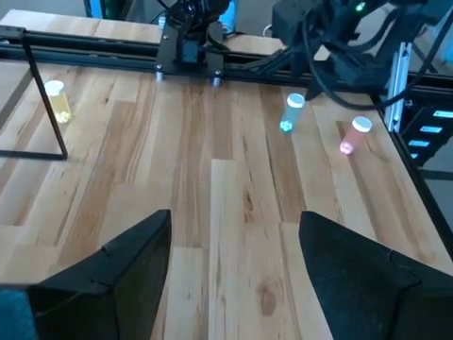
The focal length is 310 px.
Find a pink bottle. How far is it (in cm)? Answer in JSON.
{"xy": [360, 123], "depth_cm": 45.7}
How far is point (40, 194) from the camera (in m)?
0.391
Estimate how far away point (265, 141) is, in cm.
49.6
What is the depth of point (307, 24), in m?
0.394
